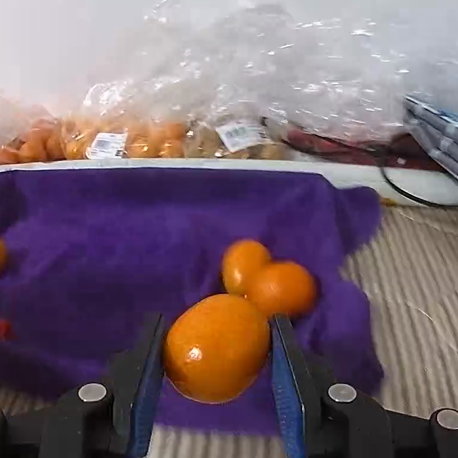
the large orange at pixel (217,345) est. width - 0.035 m
